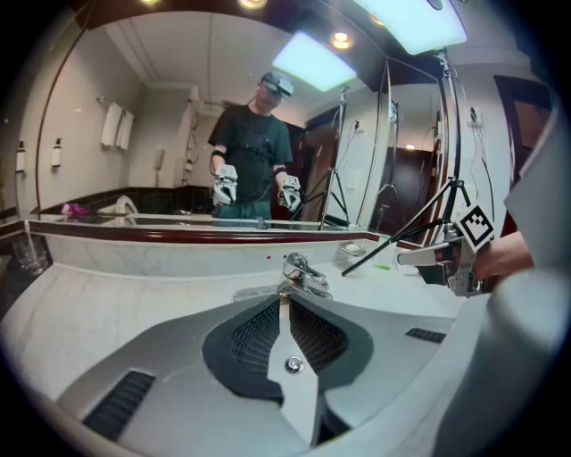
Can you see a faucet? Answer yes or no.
yes
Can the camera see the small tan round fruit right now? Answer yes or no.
no
